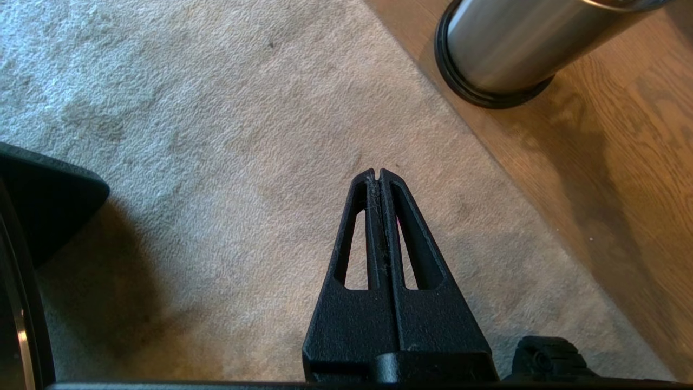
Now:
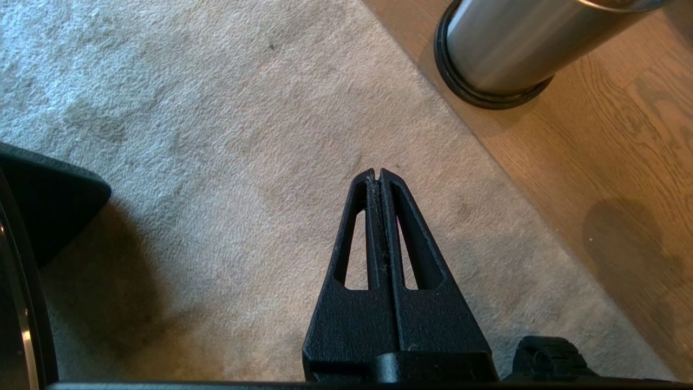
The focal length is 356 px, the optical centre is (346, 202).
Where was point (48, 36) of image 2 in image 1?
[46, 33]
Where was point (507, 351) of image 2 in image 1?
[506, 351]
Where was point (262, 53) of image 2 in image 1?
[262, 51]
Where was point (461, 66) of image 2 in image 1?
[461, 65]
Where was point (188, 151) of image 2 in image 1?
[187, 150]
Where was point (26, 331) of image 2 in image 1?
[22, 332]
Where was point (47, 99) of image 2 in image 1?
[45, 98]
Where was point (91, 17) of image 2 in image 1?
[89, 15]
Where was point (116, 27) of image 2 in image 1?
[114, 24]
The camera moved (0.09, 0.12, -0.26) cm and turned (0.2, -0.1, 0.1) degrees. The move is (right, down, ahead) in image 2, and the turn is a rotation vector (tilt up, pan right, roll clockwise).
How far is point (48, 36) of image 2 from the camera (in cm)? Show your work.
In image 1: (46, 33)
Lens distortion: small
Corrected for the turn = (46, 33) rotated by (-0.2, 0.1, -0.1) degrees = (47, 35)
Disparity in x = 47 − 48 = -1 px, too small to triangulate
Estimated depth ≈ 64.8 cm
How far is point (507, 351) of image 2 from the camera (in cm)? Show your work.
In image 1: (506, 351)
Lens distortion: small
Corrected for the turn = (506, 351) rotated by (-0.2, 0.1, -0.1) degrees = (507, 352)
Disparity in y = 352 − 351 = 1 px, too small to triangulate
Estimated depth ≈ 63.7 cm
